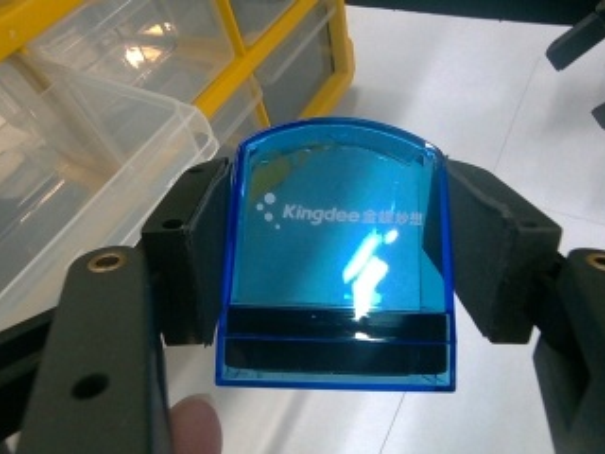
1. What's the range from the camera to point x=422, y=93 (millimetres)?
Approximately 409 mm.
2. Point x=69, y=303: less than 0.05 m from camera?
no
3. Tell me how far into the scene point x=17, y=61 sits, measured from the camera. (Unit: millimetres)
Point x=17, y=61 sits about 169 mm away.
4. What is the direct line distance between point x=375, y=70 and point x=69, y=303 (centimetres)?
Just about 43.3 cm.
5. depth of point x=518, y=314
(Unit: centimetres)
8.5 cm or so.
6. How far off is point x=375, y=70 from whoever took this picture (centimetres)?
Around 44.2 cm.
